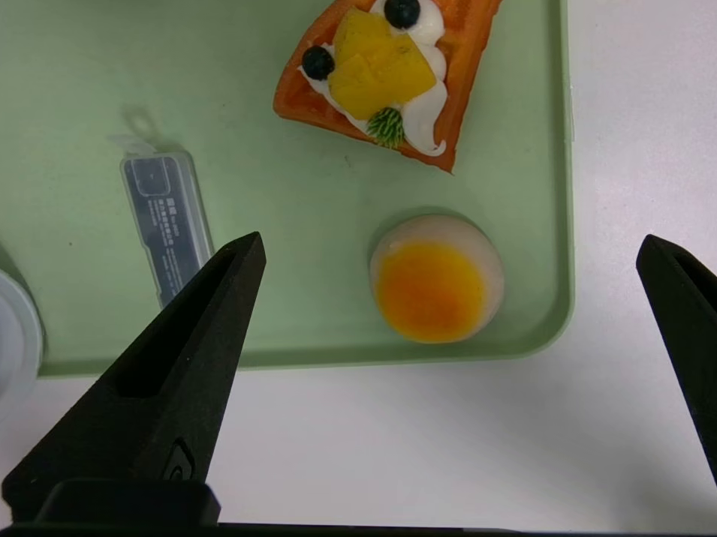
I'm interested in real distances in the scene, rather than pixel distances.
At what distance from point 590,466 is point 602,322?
10.0 centimetres

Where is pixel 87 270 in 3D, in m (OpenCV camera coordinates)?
(-0.166, 0.001, 0.317)

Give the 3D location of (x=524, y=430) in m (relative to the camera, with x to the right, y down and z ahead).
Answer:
(0.101, 0.099, 0.288)

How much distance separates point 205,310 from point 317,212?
175 millimetres

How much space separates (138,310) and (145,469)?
0.274m

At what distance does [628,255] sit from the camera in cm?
23.8

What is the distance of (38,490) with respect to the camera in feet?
0.206

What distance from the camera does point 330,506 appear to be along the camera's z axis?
0.347 meters

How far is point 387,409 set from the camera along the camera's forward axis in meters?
0.305

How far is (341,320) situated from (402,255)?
0.071m

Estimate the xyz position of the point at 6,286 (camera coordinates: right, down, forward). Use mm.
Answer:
(-218, 11, 325)

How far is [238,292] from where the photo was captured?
0.346ft

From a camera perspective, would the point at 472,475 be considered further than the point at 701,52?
Yes

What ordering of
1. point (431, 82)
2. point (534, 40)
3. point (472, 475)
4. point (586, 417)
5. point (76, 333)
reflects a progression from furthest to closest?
point (76, 333), point (472, 475), point (586, 417), point (534, 40), point (431, 82)

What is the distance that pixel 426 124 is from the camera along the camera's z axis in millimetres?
199

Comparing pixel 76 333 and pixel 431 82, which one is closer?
pixel 431 82

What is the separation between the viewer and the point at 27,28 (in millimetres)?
270

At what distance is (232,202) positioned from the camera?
10.92 inches

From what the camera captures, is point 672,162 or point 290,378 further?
point 290,378

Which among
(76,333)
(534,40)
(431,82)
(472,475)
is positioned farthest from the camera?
(76,333)

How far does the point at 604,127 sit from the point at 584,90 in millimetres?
20

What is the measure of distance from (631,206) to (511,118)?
0.074 meters

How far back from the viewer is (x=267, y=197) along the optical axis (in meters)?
0.271
